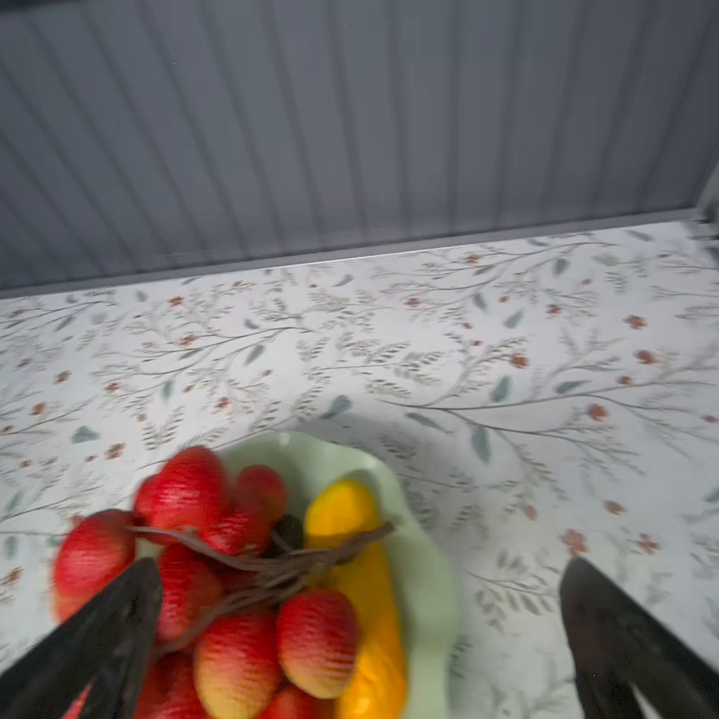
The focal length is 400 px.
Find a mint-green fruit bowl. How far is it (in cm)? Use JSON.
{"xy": [313, 462], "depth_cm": 28.9}
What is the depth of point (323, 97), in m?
0.419
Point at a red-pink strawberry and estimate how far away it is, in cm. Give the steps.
Location: (317, 615)
Edges: (278, 644), (357, 644)
Size in the image = 357 − 278 = 79 px
Physical size ≈ 3.4 cm
Distance = focal length × physical size / size in the image = 400 × 3.4 / 79 = 17.2 cm
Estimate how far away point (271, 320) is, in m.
0.463
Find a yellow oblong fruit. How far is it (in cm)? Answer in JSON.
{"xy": [341, 513], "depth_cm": 24.6}
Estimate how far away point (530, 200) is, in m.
0.494
